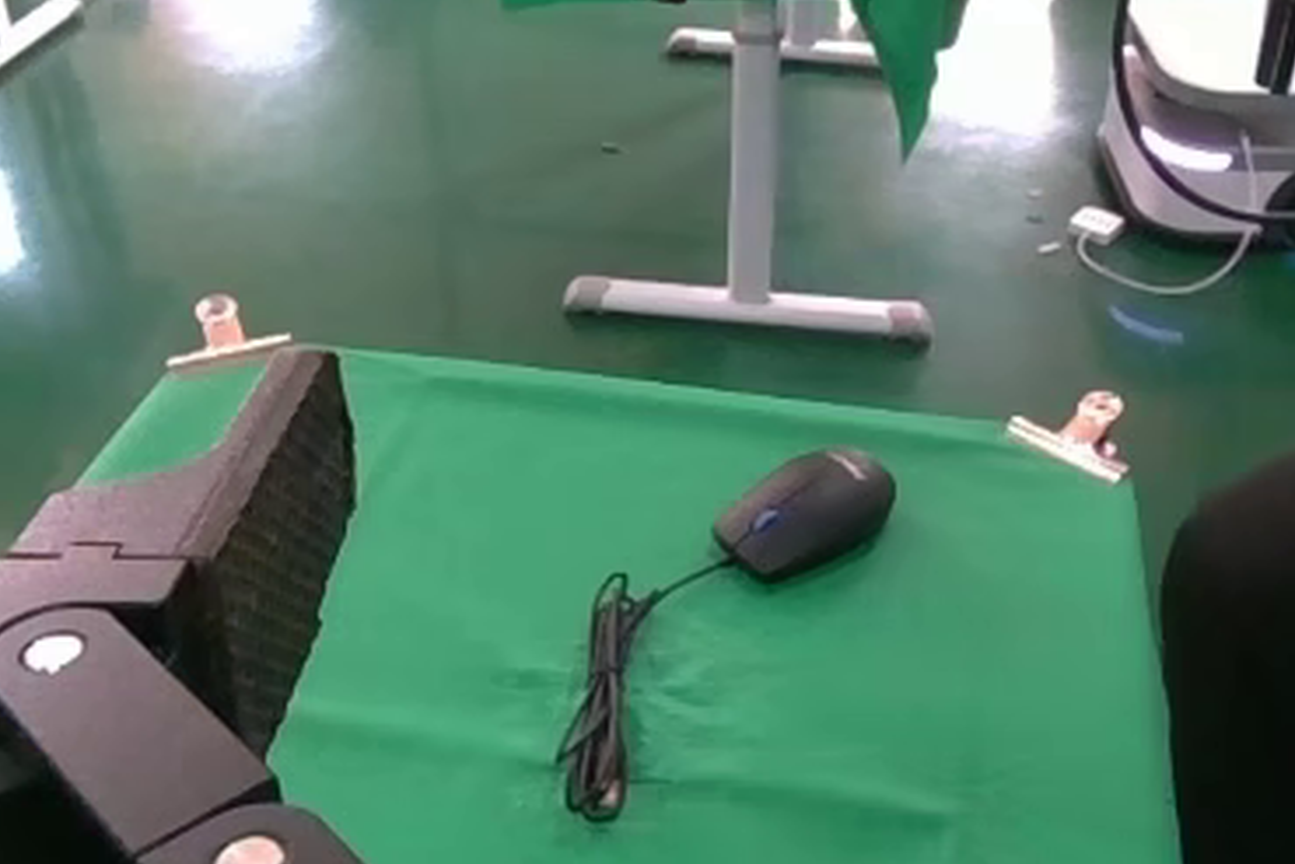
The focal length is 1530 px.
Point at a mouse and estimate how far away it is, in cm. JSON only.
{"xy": [810, 515], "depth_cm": 85.2}
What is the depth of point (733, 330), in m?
2.26
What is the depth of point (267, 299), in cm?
242.0
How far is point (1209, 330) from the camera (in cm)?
232.9
